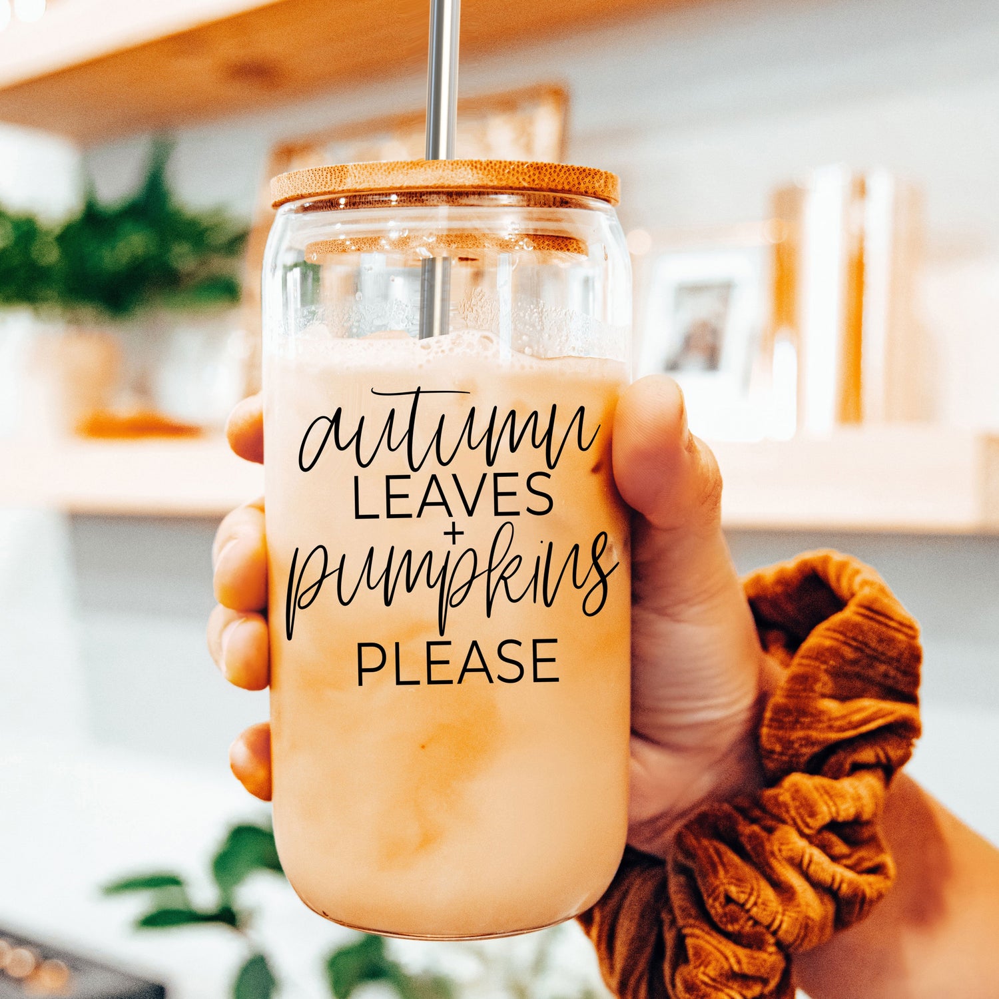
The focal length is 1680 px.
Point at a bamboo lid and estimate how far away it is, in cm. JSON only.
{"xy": [445, 178], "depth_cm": 31.2}
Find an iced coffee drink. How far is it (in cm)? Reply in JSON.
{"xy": [445, 583], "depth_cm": 31.5}
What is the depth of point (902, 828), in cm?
44.4
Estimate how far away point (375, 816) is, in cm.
32.1
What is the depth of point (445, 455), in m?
0.313
